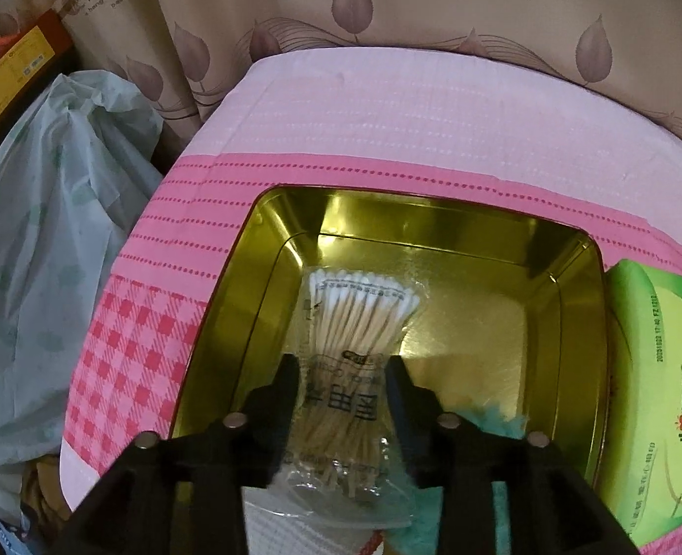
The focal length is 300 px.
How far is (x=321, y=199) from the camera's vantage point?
0.146 meters

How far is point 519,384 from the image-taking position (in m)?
0.130

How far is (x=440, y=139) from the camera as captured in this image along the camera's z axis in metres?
0.209

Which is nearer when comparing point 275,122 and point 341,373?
point 341,373

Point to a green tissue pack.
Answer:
(666,395)

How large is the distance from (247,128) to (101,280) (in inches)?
19.06

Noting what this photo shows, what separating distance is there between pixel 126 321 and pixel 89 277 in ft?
1.478

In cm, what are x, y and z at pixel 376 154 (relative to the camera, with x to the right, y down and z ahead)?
(2.6, -9.1, 21.1)

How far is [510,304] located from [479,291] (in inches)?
0.78

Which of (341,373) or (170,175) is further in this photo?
(170,175)

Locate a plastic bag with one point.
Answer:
[26, 247]

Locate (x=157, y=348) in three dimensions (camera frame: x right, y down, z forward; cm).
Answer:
(-12.3, 4.7, 17.2)

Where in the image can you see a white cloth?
(307, 548)

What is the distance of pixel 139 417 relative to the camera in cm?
15.2

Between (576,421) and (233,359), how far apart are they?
0.169m

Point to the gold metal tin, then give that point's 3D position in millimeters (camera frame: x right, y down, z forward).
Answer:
(450, 218), at (52, -28, 135)

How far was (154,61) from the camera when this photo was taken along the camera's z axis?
0.276 metres

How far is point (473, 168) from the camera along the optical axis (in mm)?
192

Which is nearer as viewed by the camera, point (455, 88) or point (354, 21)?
point (455, 88)

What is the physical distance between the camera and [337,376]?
118mm

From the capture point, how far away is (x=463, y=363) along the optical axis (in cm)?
14.1
